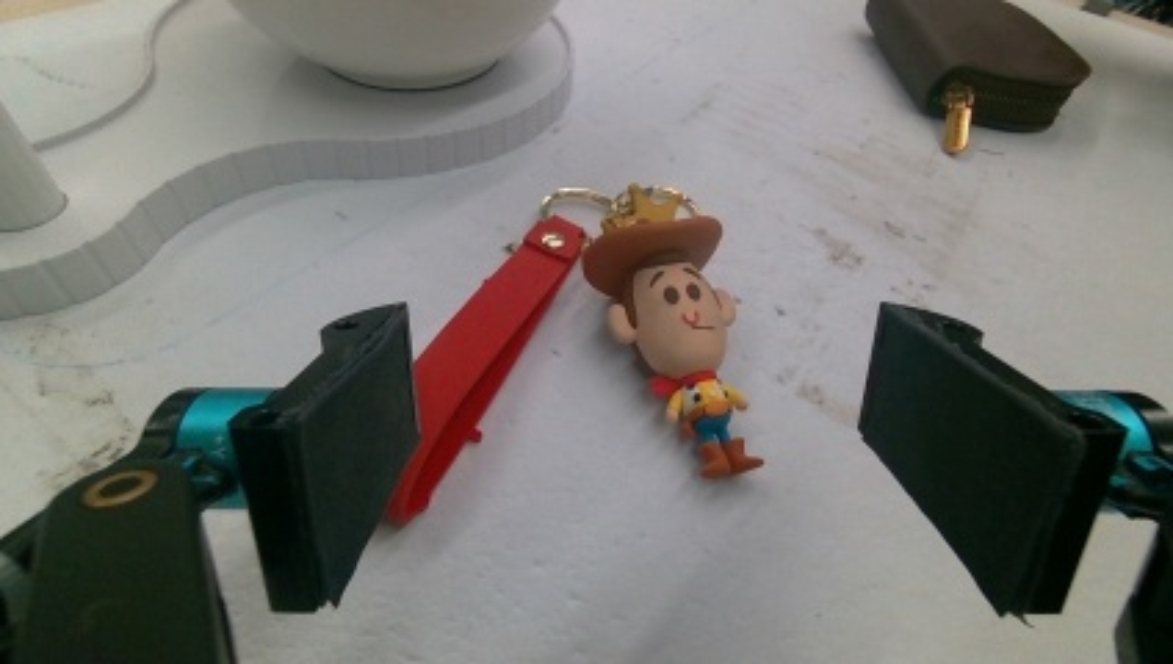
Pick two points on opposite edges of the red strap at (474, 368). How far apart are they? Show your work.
Real span ≈ 2.2 cm
Endpoints: (429, 343), (501, 383)
Span in the image = √((501 - 429)² + (383 - 343)²) = 82 px
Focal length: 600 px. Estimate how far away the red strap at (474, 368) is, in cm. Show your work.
Depth = focal length × real span / span in the image = 600 × 2.2 / 82 = 16.1 cm
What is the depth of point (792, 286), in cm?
20.0
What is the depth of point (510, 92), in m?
0.234
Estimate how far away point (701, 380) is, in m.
0.152
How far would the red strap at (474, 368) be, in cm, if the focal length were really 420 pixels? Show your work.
Depth = focal length × real span / span in the image = 420 × 2.2 / 82 = 11.3 cm
